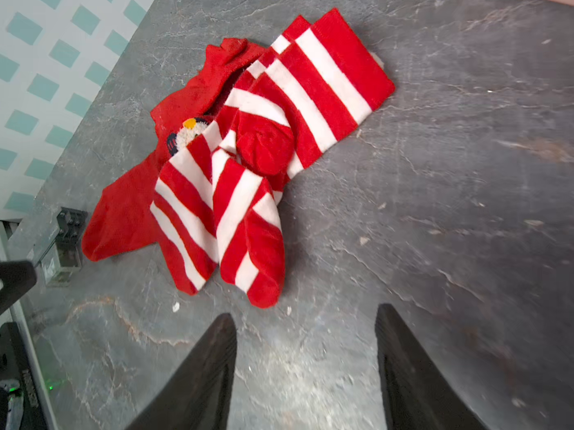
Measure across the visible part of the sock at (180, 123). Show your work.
Physical size ≈ 24.5 cm
Edge pixels: (106, 257), (229, 38)
Size in pixels = √((229 - 106)² + (257 - 38)²) = 251 px
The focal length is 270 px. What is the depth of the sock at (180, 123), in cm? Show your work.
Distance from the camera = focal length · physical size / size in pixels = 270 · 24.5 / 251 = 26.4 cm
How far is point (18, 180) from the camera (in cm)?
44.9
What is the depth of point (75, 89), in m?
0.464
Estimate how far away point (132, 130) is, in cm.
34.6
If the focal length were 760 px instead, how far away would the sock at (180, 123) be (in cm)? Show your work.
Distance from the camera = focal length · physical size / size in pixels = 760 · 24.5 / 251 = 74.2 cm
